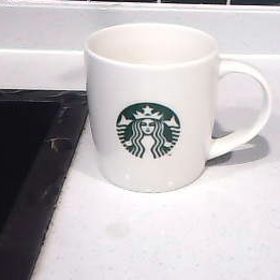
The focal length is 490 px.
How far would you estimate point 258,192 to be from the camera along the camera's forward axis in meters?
0.321

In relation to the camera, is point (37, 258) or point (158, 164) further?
point (158, 164)

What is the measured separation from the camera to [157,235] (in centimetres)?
28.9

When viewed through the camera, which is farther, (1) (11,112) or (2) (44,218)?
(1) (11,112)

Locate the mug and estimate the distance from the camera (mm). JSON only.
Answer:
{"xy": [153, 107], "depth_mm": 287}

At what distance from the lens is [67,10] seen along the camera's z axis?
20.99 inches

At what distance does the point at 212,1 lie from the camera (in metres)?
0.532

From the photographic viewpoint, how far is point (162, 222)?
0.298 metres

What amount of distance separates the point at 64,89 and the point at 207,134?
0.639 feet

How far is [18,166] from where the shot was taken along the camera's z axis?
46.7 centimetres

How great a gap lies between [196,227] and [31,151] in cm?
21.4

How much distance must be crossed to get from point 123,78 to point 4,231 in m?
0.110

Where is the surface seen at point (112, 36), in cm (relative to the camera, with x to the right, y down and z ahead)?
(-1.9, -7.0, 33.4)

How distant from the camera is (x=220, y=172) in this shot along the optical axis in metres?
0.344

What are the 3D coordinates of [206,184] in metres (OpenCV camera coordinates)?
(0.045, 0.030, 0.331)

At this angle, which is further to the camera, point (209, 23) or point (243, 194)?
point (209, 23)

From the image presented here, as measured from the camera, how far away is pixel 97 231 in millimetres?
294

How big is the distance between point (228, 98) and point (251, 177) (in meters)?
0.131
